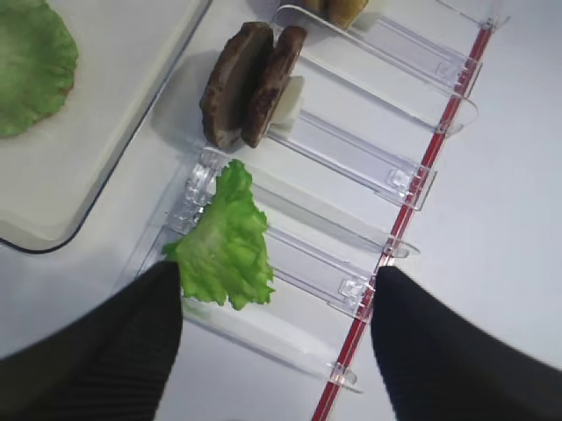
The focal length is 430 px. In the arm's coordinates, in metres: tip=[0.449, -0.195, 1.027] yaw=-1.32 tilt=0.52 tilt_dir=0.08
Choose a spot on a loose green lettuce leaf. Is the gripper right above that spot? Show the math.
Loose green lettuce leaf: at (224, 246)
Where the gripper would land: (258, 269)
Error right in the image ≈ -0.021 m
Error up in the image ≈ 0.014 m
Image right, in the arm's axes = (cos(yaw), sin(yaw)) = (cos(-1.32), sin(-1.32)) = (0.248, -0.969)
Image up, in the arm's axes = (-sin(yaw), cos(yaw)) = (0.969, 0.248)
Move = error right * image right + error up * image up = -0.021 * (0.248, -0.969) + 0.014 * (0.969, 0.248) = (0.008, 0.024) m
Goal = tip + move = (0.449, -0.195) + (0.008, 0.024) = (0.457, -0.171) m
Length of the move = sqrt(0.008^2 + 0.024^2) = 0.025 m
Lined up (within 0.02 m)? 0.025 >= 0.02, so no
